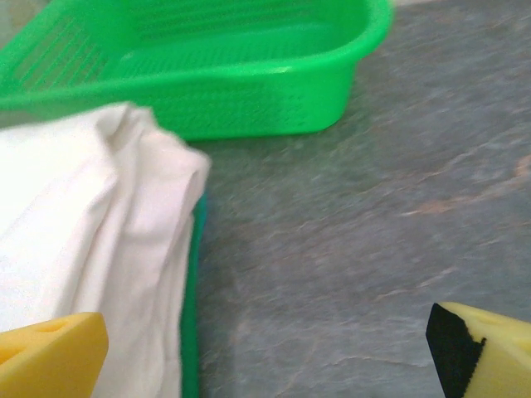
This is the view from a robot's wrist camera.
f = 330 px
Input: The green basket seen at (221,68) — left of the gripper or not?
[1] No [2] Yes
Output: 2
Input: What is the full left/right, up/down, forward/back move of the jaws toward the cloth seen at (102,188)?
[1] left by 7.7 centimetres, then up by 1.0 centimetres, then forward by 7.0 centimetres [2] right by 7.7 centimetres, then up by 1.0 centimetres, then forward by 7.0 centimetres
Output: 1
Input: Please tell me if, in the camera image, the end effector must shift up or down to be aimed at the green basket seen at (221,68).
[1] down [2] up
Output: 2
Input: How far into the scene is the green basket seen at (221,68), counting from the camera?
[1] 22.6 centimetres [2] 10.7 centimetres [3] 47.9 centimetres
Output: 1
